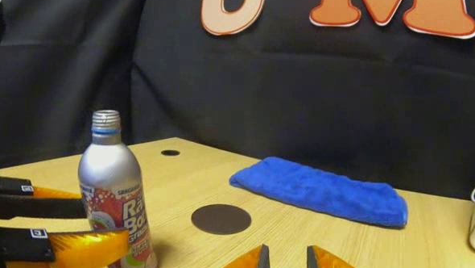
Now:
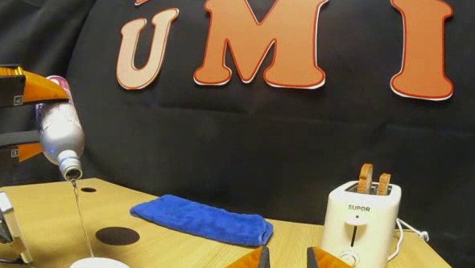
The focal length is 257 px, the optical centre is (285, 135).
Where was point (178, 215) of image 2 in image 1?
[293, 185]
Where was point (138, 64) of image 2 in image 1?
[229, 7]
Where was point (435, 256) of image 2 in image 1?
out of view
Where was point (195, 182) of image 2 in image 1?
[309, 144]
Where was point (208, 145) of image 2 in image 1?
[330, 99]
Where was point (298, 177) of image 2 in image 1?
[439, 142]
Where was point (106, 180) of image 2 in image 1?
[192, 140]
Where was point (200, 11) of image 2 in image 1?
out of view
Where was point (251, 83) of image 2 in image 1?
[388, 26]
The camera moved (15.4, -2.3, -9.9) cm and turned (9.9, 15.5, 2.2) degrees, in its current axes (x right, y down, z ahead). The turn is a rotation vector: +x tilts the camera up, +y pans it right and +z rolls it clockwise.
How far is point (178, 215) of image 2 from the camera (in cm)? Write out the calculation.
Match in image 1: (293, 185)
Lens distortion: too large to triangulate
Estimated depth ≈ 57.6 cm
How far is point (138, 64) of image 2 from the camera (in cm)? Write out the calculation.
Match in image 1: (229, 7)
Lens distortion: too large to triangulate
Estimated depth ≈ 74.1 cm
